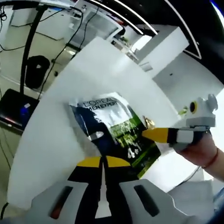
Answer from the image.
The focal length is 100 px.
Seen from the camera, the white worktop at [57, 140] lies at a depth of 10 cm.
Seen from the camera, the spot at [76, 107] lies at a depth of 14 cm.
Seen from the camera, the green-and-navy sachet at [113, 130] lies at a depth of 15 cm.
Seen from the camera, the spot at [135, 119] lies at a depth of 18 cm.
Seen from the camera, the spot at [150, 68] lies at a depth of 181 cm.
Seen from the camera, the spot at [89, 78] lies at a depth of 21 cm.
